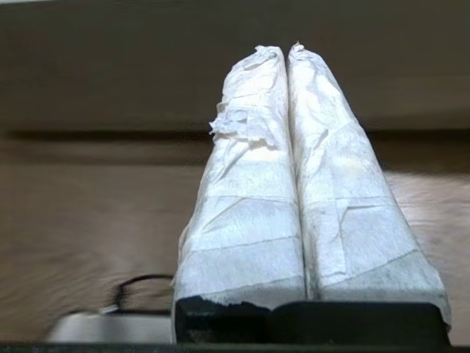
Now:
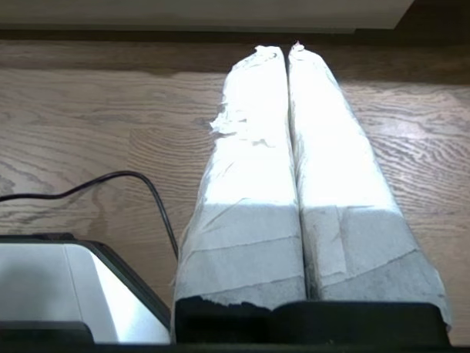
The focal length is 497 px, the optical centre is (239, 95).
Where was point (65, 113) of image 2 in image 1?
[185, 203]
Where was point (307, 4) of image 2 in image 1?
[392, 111]
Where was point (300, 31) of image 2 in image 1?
[387, 131]
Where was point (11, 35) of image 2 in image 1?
[141, 136]
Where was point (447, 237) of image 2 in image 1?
out of view
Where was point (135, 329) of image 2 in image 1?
out of view
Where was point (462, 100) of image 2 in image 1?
out of view
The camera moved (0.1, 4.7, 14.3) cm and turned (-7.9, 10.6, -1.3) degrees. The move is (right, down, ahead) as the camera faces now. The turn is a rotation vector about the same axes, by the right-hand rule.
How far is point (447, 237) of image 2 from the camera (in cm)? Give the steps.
Match in image 1: out of view, so can't triangulate
Estimated depth ≈ 80.1 cm
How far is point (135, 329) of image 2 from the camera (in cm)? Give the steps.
Match in image 1: out of view, so can't triangulate
Estimated depth ≈ 57.1 cm
